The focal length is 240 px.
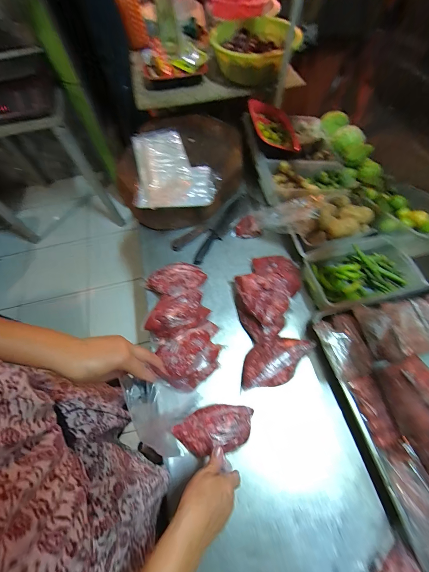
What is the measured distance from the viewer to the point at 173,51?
36.41 inches

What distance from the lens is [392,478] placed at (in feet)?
1.425

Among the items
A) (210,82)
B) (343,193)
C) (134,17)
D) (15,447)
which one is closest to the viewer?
(15,447)

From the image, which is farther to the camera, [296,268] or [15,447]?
[296,268]

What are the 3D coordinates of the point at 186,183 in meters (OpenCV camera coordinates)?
(-0.077, -0.285, 0.661)

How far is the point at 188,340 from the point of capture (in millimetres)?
519

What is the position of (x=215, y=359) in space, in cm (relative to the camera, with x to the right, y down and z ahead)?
(0.1, 17.0, 55.1)

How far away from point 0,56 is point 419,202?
5.950 ft

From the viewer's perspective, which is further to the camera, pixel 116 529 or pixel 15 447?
pixel 116 529

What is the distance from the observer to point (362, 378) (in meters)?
0.519

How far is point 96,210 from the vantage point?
67.82 inches

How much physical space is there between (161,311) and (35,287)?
54.76 inches

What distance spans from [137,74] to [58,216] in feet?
4.220

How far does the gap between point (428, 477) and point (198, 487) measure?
0.420m

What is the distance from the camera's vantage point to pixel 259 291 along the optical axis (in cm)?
58.4

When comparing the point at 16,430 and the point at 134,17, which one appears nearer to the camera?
the point at 16,430

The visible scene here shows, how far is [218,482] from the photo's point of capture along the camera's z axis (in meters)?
0.356

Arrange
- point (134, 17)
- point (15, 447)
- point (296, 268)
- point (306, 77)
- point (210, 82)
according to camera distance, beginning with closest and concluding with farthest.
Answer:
point (15, 447)
point (296, 268)
point (210, 82)
point (134, 17)
point (306, 77)

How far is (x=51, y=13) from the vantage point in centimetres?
79.7

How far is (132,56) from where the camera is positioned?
0.925 meters

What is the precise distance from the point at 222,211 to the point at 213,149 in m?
0.214

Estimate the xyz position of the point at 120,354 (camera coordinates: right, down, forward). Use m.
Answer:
(-0.139, 0.102, 0.351)

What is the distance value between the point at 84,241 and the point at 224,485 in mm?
1586
